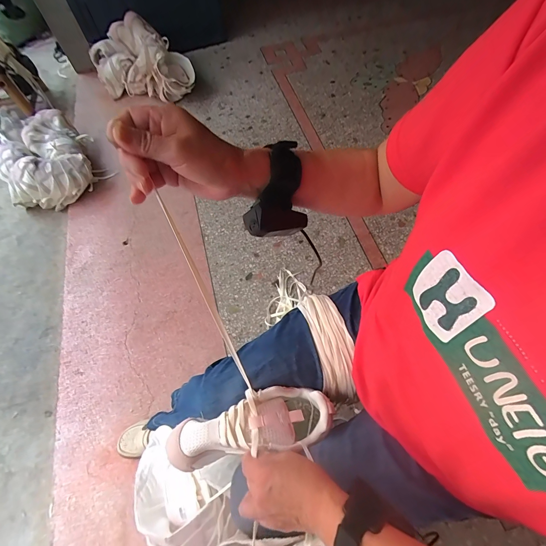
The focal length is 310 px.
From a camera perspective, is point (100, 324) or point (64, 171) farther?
point (64, 171)

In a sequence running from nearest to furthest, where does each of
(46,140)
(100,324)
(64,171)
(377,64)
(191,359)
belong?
(191,359) < (100,324) < (64,171) < (46,140) < (377,64)

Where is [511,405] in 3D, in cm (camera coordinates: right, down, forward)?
(16.1, 9.0, 20.6)

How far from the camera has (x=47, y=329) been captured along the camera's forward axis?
1.11 meters

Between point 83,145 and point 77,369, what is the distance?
4.364ft

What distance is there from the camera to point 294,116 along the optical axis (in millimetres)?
1652

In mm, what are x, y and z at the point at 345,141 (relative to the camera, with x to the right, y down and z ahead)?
(361, -651, 1513)

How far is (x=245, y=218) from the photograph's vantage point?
0.33m

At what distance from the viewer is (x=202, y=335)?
0.98 metres

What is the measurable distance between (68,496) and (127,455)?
0.20 metres

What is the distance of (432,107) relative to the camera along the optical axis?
0.28 metres

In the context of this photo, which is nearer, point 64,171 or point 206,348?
point 206,348

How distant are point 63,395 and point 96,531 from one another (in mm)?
384

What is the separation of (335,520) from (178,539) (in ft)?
1.36

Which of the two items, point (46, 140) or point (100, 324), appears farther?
point (46, 140)

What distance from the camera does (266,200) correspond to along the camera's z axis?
1.015 ft

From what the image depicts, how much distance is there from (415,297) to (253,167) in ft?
0.65

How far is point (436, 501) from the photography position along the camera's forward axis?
0.37 meters

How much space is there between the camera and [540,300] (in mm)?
187

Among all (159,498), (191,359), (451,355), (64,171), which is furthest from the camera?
(64,171)

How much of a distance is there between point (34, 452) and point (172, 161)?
108.7 centimetres

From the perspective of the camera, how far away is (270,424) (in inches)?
17.18

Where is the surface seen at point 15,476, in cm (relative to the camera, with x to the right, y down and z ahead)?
(-74.2, 58.7, 88.1)
